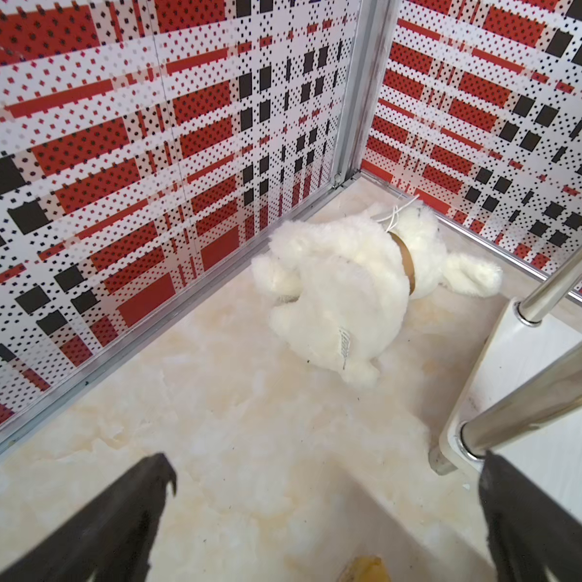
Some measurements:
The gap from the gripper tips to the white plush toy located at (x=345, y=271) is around 0.198 m.
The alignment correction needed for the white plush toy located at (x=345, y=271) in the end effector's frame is 0.023 m right and 0.028 m down.
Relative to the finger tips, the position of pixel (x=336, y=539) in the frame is lower.
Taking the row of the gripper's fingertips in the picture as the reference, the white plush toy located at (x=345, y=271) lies above it.
